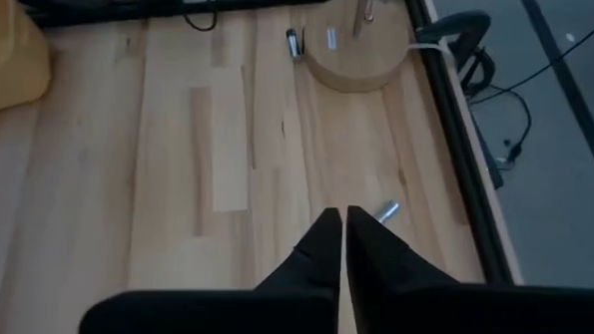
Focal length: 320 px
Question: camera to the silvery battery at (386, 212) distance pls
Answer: about 14.3 in

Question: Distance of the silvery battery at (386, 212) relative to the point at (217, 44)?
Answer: about 12.9 in

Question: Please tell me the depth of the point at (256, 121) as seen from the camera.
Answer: about 16.5 in

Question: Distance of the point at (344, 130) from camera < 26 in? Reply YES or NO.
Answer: YES

